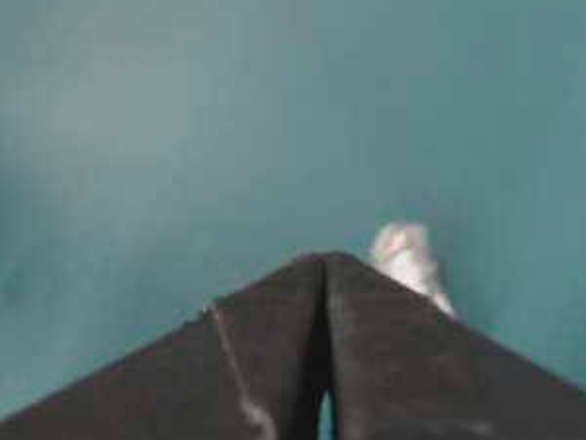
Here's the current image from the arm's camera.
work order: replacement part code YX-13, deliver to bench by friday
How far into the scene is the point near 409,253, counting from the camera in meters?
roughly 0.230 m
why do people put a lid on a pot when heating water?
it keeps the heat in so the water boils faster.
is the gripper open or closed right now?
it looks closed or almost closed, with just a thin gap between the fingers.
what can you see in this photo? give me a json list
["two dark gripper fingers", "small whitish object with a beige tip", "teal surface"]
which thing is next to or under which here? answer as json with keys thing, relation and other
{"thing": "small whitish object", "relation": "next to", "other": "right gripper finger"}
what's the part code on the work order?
it's YX-13
